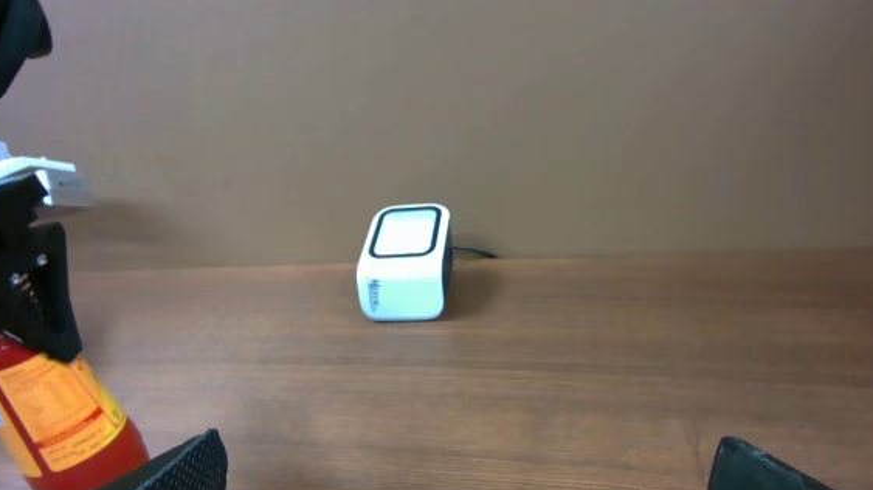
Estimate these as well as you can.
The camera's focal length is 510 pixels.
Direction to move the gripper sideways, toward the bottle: left.
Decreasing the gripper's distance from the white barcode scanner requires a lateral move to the left.
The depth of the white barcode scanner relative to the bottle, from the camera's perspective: farther.
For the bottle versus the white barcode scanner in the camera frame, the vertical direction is down.
